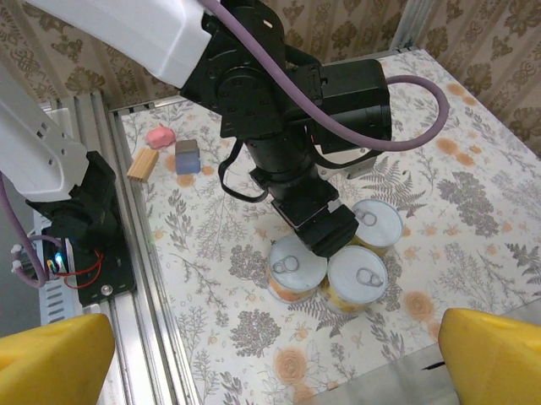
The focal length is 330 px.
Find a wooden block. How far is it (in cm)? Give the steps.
Position in the image: (142, 164)
Opposite edges: (133, 159), (152, 168)
Apparent span = sqrt((152 - 133)^2 + (168 - 159)^2) = 21 px
Physical span ≈ 3.5 cm
Depth = focal length * physical span / apparent span = 330 * 3.5 / 21 = 55.0 cm
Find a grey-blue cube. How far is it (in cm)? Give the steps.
Position in the image: (187, 156)
Opposite edges: (186, 140), (188, 174)
Apparent span = sqrt((188 - 186)^2 + (174 - 140)^2) = 34 px
Physical span ≈ 5.8 cm
Depth = focal length * physical span / apparent span = 330 * 5.8 / 34 = 56.3 cm
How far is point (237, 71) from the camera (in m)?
0.21
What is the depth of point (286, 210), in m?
0.35
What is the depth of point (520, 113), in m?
0.65
